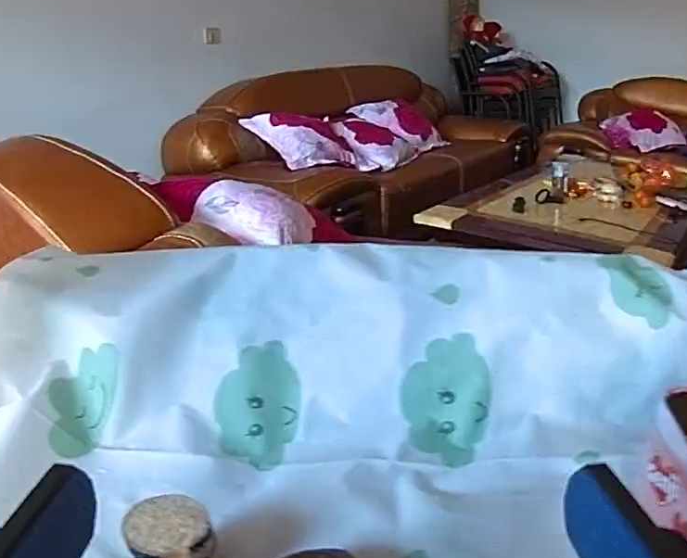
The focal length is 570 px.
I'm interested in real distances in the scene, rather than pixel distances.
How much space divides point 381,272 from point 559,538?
0.537 feet

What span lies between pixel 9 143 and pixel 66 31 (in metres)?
1.205

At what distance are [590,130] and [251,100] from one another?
2.106 meters

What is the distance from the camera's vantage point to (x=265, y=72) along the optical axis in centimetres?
299.1

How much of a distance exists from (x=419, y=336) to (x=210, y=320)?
110 mm

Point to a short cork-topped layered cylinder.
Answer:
(172, 548)

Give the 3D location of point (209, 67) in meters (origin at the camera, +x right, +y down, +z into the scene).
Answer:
(-0.678, -1.087, 2.701)

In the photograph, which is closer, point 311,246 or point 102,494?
point 102,494

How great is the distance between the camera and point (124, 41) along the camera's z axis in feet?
7.569

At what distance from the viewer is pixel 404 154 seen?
276.3 centimetres

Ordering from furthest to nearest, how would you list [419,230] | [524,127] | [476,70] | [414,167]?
[476,70]
[524,127]
[414,167]
[419,230]

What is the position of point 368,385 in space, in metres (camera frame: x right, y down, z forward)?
(0.012, 0.051, 0.271)

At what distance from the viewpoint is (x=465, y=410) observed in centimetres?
26.0

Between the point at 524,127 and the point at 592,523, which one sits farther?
the point at 524,127

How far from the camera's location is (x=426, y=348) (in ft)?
0.902

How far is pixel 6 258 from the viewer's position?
3.662 ft

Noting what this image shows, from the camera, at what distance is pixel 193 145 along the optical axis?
8.037 ft

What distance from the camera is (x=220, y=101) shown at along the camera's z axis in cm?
264.9
